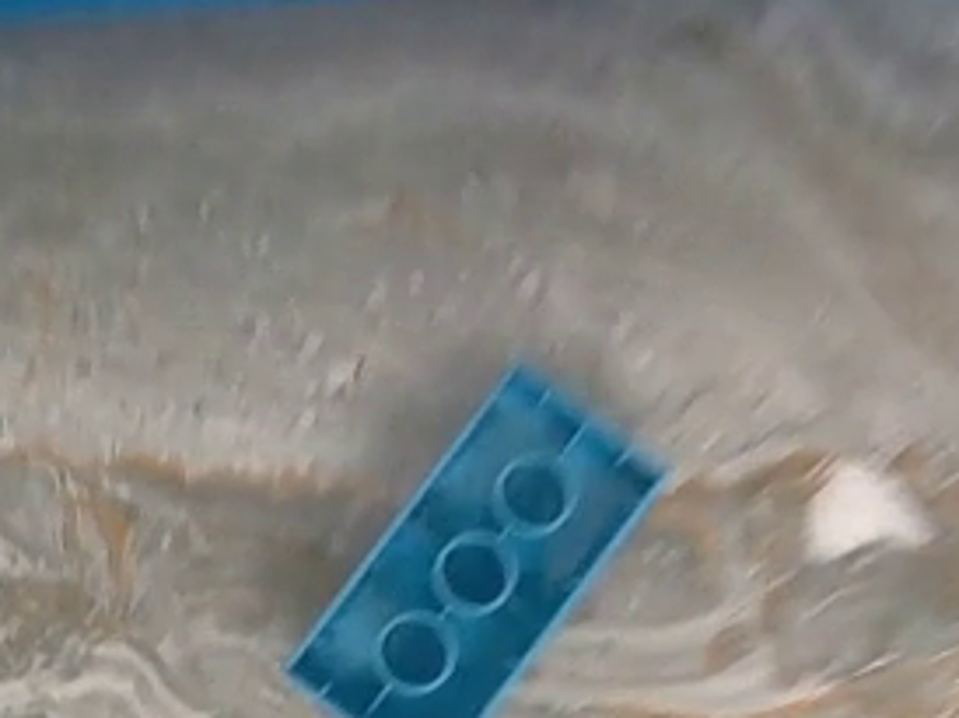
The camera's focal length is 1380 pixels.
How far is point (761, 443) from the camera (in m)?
0.246
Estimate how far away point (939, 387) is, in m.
0.247
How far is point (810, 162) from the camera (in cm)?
24.9
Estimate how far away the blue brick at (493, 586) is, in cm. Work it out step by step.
True size ≈ 3.1 cm
Opposite edges: (399, 515), (552, 631)
Apparent size = √((552 - 399)² + (631 - 515)²) = 192 px
Distance = focal length × true size / apparent size = 1380 × 3.1 / 192 = 22.3 cm
